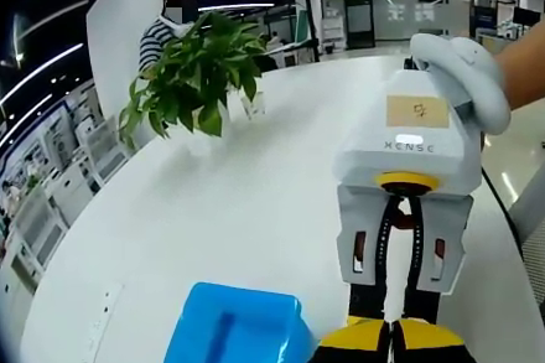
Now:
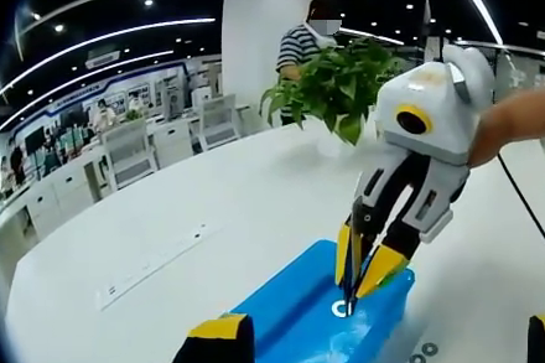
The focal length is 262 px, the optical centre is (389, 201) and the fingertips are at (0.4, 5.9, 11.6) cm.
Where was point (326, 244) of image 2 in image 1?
[205, 287]
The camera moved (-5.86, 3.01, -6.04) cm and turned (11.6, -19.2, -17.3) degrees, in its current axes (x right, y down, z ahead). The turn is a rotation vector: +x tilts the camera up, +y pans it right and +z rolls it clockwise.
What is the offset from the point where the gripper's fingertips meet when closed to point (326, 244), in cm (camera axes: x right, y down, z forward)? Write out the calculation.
Match in image 1: (205, 287)
Lens distortion: too large to triangulate
Depth ≈ 29.6 cm
Right of the camera ≈ -7.3 cm
Down from the camera ≈ 5.0 cm
From the fingertips = (right, down, depth) − fingertips = (-7.3, 5.0, 29.6) − (0.4, 5.9, 11.6) = (-7.7, -0.9, 18.0) cm
If I closed now, would that point be between the fingertips? no
